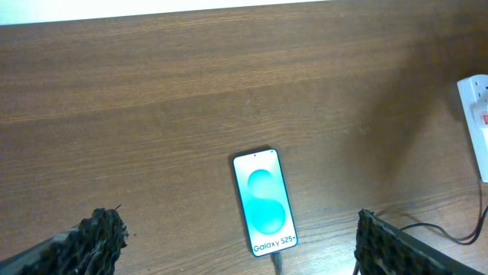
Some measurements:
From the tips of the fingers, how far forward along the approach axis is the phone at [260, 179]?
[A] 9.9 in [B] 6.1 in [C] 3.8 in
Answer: [A]
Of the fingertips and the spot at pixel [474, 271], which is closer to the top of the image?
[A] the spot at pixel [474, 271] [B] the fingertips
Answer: [B]
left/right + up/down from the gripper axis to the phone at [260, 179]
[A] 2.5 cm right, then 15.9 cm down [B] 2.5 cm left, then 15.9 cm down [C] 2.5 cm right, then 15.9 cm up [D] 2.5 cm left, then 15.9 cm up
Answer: [A]
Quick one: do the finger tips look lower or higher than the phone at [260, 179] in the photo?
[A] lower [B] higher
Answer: [A]
